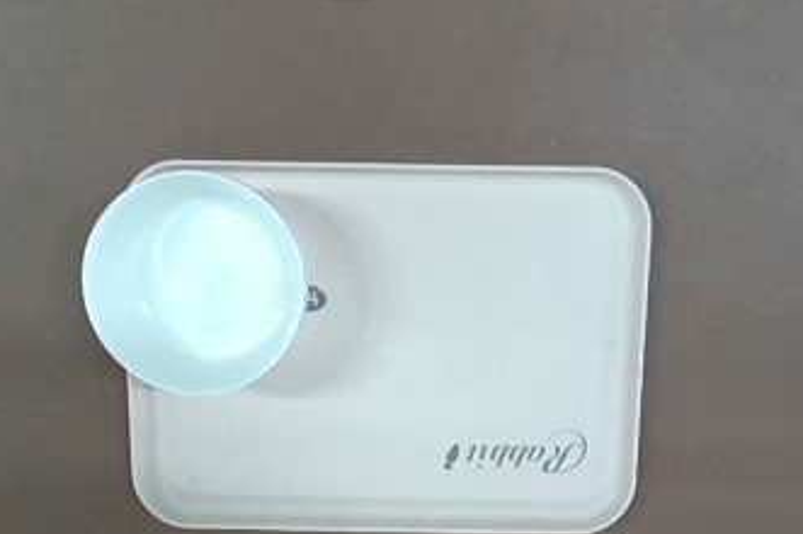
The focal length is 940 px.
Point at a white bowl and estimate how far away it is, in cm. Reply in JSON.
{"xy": [190, 268], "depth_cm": 53.9}
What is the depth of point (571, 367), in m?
0.566
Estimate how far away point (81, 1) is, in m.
0.526
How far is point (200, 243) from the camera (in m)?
0.535
